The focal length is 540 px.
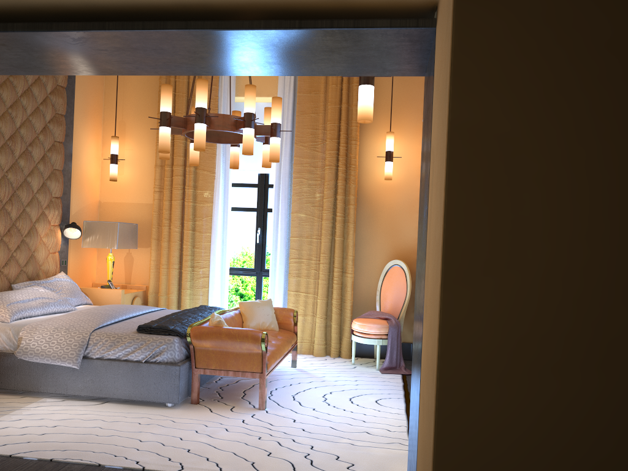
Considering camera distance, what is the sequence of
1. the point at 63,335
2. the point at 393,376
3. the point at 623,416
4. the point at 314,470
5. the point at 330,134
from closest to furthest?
the point at 623,416 < the point at 314,470 < the point at 63,335 < the point at 393,376 < the point at 330,134

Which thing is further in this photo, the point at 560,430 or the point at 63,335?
the point at 63,335

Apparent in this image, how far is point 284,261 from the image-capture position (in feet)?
20.6

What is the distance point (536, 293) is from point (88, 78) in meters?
6.24

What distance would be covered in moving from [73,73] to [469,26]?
7.06ft

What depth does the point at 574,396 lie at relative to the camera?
145 cm

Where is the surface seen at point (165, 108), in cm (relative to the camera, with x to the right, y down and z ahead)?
(-116, -108, 425)

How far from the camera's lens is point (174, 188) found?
637 centimetres

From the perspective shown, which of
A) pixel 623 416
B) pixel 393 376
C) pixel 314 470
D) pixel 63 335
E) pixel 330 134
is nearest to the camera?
pixel 623 416

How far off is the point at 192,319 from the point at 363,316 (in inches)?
79.3

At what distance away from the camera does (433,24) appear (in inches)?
80.3

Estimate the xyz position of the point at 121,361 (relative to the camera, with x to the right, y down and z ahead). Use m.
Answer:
(-1.45, 0.86, 4.09)

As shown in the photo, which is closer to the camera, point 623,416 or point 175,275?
point 623,416

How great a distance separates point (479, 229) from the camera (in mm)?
1483

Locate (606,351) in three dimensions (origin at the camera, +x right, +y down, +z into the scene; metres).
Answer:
(0.78, 0.28, 1.44)

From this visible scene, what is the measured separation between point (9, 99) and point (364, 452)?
4.33m

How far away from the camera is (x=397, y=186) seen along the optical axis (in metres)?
6.26

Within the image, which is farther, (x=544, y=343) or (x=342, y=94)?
(x=342, y=94)

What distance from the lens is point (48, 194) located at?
5558mm

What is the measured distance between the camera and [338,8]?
2.11 m

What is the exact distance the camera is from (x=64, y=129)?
19.0 ft

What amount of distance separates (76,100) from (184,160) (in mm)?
1346

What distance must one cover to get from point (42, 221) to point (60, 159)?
0.70 m
